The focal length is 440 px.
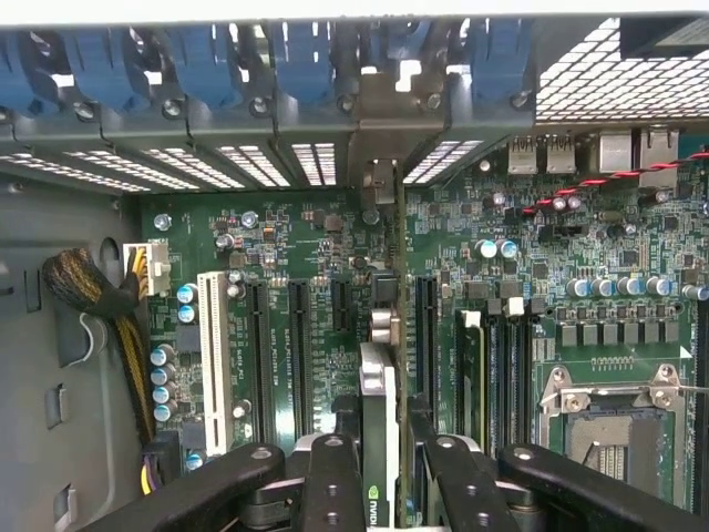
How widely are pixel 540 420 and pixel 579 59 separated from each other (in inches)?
6.75

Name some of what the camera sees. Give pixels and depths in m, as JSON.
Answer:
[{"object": "gpu", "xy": [378, 442], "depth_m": 0.134}]

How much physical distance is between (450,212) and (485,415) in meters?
0.102

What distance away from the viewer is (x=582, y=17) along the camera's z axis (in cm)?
6.3

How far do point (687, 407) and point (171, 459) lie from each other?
0.258m

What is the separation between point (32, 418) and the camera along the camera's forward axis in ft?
0.468

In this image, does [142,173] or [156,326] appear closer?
[142,173]

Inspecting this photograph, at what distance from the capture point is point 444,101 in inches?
4.01

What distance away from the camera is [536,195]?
0.212m

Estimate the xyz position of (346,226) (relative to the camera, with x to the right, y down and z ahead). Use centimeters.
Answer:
(-0.3, -2.2, 21.1)

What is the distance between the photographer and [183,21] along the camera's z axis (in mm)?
61

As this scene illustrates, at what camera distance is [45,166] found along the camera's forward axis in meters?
0.126

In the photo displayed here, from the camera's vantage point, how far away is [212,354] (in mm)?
202

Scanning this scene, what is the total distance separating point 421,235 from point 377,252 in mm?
23

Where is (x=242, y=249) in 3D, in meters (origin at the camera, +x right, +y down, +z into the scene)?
(-0.054, -0.010, 0.210)

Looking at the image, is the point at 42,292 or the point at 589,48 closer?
the point at 589,48

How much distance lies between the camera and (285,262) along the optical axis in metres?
0.211

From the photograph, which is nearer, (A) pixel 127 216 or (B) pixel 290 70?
(B) pixel 290 70
